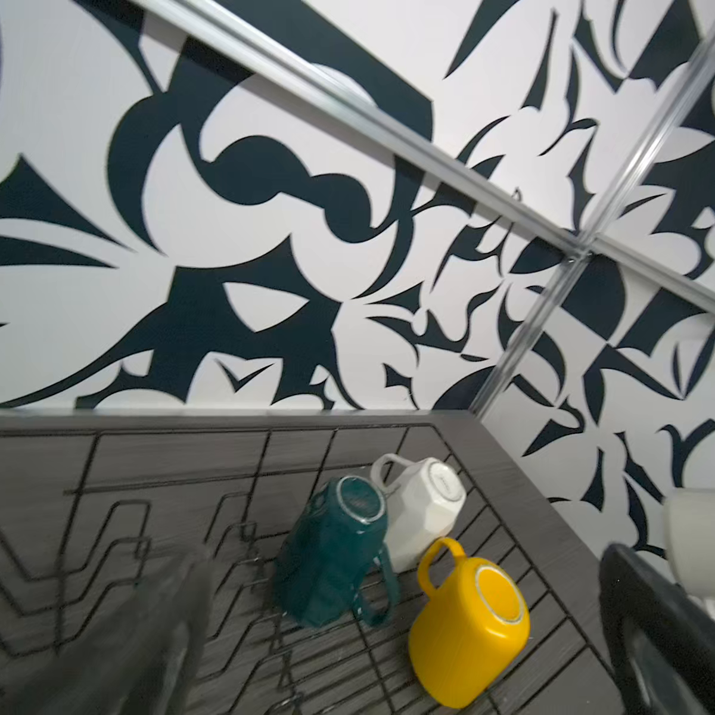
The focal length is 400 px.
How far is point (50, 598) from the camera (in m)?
0.310
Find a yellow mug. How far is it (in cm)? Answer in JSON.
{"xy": [468, 639], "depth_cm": 34.3}
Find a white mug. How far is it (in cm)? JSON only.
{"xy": [424, 493], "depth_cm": 41.7}
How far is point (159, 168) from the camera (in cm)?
40.3
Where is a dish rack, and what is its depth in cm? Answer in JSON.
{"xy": [59, 557], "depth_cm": 33.3}
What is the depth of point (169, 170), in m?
0.408
